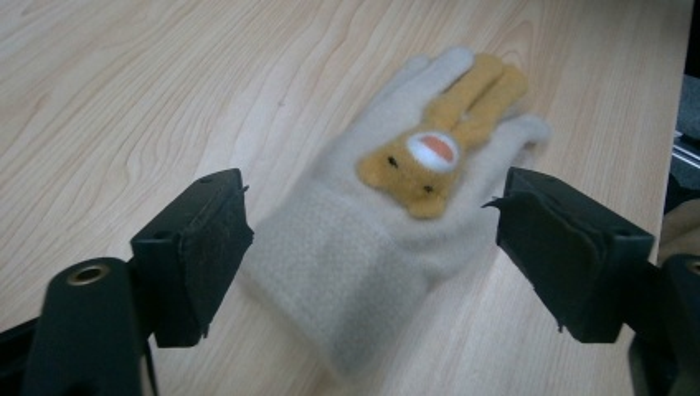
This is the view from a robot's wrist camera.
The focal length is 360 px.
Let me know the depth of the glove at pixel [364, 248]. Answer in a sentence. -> The camera sees the glove at pixel [364, 248] at a depth of 15.0 centimetres.
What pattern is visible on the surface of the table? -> The table surface displays a light wood-grain pattern.
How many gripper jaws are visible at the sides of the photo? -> Two gripper jaws.
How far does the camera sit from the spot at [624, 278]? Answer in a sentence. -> The range from the camera to the spot at [624, 278] is 6.9 centimetres.
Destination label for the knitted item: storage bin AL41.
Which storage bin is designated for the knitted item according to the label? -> The knitted item is designated for storage bin AL41.
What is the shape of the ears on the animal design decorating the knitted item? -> The ears on the animal design are small and rounded.
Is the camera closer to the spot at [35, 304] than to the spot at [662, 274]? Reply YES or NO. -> NO
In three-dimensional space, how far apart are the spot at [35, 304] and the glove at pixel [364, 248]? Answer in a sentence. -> The vector from the spot at [35, 304] to the glove at pixel [364, 248] has a length of 15.3 centimetres.
